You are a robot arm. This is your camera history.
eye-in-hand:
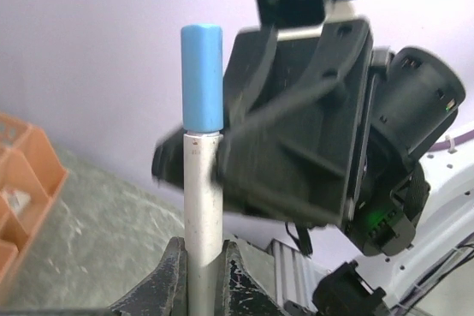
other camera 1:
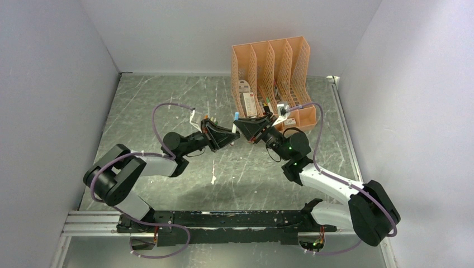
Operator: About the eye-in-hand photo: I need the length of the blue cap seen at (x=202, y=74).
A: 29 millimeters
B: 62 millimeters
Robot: A
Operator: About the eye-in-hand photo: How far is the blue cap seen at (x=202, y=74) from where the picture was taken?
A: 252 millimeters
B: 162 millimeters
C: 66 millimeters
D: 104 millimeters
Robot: D
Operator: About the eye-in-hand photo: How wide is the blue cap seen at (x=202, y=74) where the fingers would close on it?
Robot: 12 millimeters
